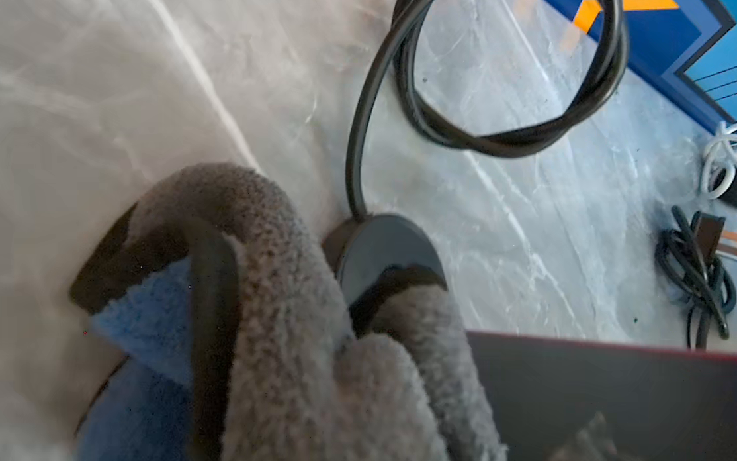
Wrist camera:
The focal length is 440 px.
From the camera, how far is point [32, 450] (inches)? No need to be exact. The depth is 5 in.
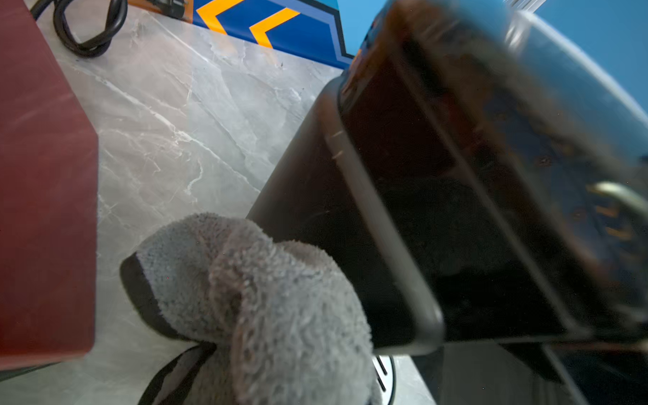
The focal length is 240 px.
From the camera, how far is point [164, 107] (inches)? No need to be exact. The depth is 11 in.
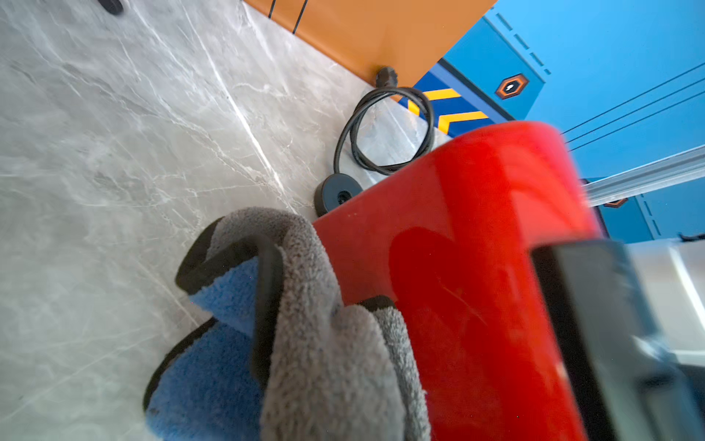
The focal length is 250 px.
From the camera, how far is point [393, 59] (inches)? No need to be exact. The depth is 15 in.
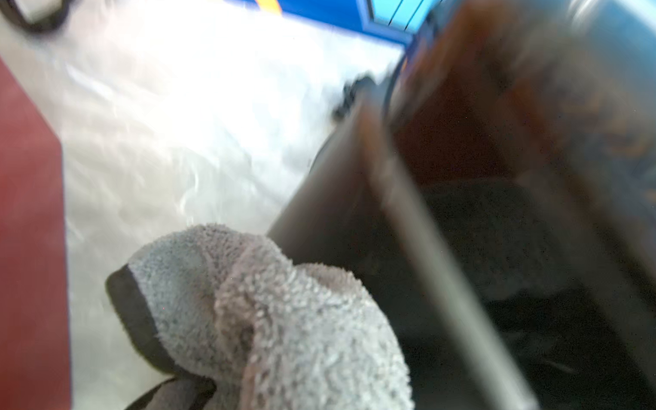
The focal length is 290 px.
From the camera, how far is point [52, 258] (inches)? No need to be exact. The depth is 8 in.
